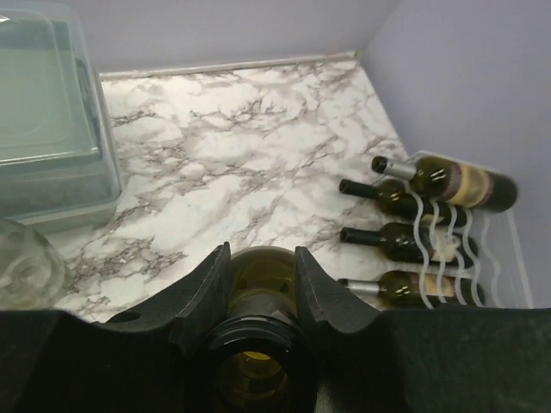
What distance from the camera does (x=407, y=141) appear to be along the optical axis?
812mm

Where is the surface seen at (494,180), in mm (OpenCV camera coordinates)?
(379, -54, 585)

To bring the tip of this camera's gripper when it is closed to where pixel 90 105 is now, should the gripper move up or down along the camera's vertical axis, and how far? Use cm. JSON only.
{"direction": "up", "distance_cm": 12.6}

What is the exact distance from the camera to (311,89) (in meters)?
0.741

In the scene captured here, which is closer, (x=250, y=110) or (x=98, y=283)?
(x=98, y=283)

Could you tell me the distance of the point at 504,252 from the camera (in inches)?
24.58

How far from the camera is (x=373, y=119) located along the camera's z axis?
0.786 metres

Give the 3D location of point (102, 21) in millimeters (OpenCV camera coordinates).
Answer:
(-254, -274, 482)

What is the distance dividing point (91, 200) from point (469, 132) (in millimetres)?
704

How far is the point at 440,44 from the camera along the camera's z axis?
0.696 m

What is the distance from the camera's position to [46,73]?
1.080 feet

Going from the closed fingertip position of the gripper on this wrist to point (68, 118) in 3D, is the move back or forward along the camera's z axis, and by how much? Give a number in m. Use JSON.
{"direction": "forward", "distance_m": 0.172}

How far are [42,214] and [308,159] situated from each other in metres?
0.457

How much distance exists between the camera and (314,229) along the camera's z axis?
629mm

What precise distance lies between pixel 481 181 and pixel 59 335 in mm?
652

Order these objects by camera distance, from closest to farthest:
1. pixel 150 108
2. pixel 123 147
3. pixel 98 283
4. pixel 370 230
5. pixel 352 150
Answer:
pixel 98 283 < pixel 123 147 < pixel 150 108 < pixel 370 230 < pixel 352 150

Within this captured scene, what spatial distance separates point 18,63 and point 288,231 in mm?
431

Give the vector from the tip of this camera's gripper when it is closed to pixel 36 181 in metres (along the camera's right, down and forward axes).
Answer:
(-0.238, -0.049, 0.188)

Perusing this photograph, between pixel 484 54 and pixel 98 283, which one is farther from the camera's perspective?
pixel 484 54

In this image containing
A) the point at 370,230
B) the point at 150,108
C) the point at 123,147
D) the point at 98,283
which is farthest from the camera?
the point at 370,230

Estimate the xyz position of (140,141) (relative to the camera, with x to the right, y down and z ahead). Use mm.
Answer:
(-228, -115, 556)

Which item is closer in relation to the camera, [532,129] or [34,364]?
[34,364]

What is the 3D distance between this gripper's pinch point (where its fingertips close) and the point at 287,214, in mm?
468

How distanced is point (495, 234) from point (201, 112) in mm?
598

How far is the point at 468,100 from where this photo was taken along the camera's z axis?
2.231ft

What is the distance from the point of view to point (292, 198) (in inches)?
24.86

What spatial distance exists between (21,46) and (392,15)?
73.4 centimetres
